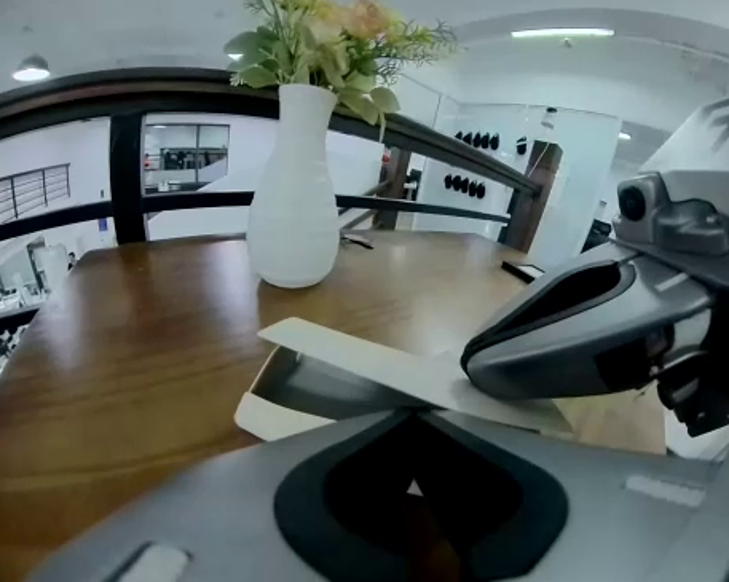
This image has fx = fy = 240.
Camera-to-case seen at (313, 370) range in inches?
6.3 inches.
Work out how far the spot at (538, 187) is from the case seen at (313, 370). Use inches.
58.5 inches.
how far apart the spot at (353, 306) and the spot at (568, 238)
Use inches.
132.3 inches.
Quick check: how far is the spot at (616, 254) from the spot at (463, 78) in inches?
181.1 inches.
